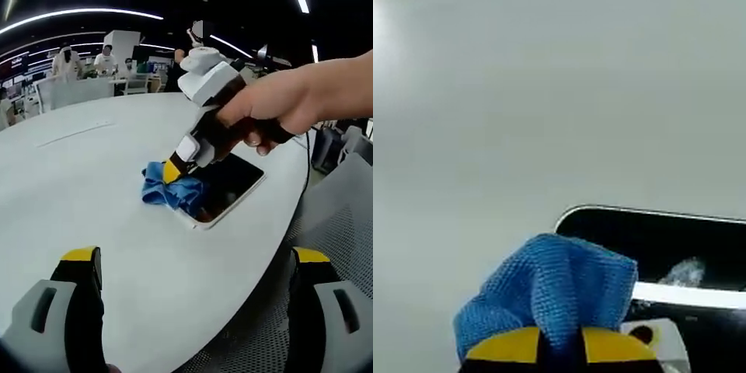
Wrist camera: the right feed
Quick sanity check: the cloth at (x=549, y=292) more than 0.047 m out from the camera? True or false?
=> True.
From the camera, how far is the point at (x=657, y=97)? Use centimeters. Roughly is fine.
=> About 19 cm.
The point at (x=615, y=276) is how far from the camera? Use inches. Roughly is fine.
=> About 4 in.
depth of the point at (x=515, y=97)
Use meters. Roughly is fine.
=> About 0.22 m.
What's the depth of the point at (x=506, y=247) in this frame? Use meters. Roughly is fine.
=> About 0.17 m.
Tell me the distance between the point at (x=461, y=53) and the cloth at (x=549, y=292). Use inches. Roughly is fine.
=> About 10 in.
